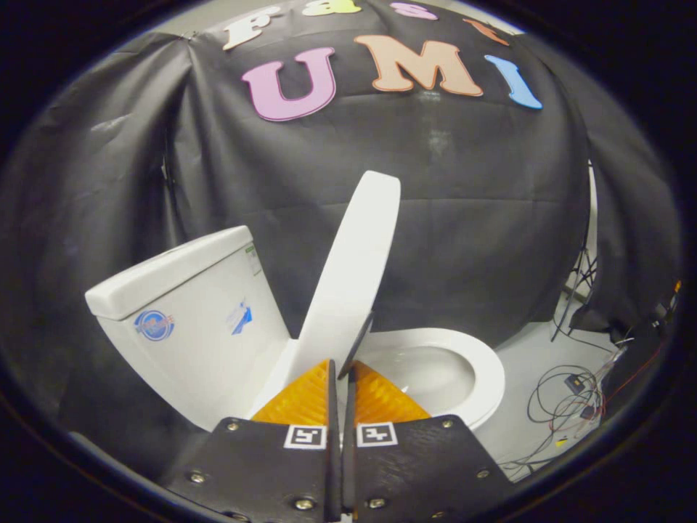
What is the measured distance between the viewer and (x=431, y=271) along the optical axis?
2.305 feet

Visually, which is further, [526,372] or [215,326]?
[526,372]

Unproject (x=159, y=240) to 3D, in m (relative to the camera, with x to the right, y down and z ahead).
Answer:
(-0.536, -0.078, 0.520)

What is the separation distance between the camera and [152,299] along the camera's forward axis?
0.676 feet

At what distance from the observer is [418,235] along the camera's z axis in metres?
0.676

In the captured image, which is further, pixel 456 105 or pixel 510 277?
pixel 510 277

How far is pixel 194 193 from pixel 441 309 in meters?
0.910

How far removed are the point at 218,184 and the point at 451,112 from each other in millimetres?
783

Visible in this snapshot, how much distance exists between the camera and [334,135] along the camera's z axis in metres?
0.615

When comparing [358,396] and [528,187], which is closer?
[358,396]

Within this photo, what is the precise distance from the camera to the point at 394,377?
476 mm

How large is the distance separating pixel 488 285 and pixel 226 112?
1.141m

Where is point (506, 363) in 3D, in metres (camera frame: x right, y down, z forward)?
(0.642, 0.459, 0.717)

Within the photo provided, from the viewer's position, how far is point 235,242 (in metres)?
0.417

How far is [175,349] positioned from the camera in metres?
0.222

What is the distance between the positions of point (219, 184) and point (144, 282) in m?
0.611

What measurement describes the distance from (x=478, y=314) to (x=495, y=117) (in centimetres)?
76.7

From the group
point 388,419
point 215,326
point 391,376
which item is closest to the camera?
point 388,419

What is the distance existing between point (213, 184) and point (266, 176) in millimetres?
189

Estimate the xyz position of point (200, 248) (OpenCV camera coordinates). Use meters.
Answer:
(-0.224, -0.025, 0.312)

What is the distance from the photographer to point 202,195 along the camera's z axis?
0.624m

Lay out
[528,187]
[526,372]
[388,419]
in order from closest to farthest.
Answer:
[388,419] < [528,187] < [526,372]

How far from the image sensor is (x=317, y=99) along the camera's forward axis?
0.565 metres
